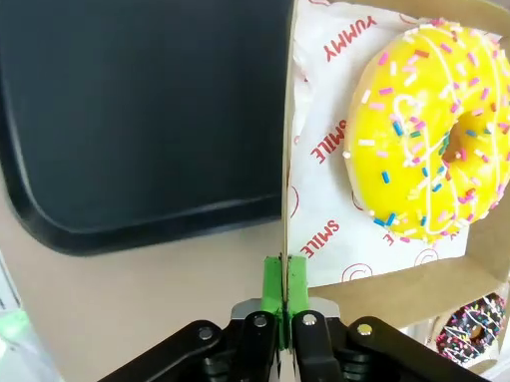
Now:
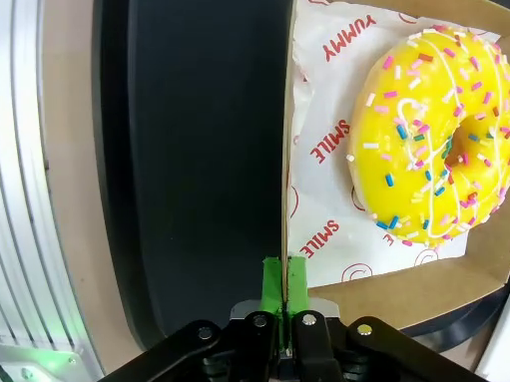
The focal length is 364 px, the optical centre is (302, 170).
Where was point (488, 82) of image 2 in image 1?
moved
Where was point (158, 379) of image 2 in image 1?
on the gripper
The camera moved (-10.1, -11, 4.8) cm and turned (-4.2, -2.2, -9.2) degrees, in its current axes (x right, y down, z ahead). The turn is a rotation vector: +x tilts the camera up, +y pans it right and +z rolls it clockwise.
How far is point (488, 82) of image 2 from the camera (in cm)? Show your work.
Match in image 1: it moved, so can't triangulate
Estimated depth ≈ 13.5 cm
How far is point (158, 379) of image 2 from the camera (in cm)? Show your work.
Match in image 1: it moves with the camera, so can't triangulate
Estimated depth ≈ 7.4 cm
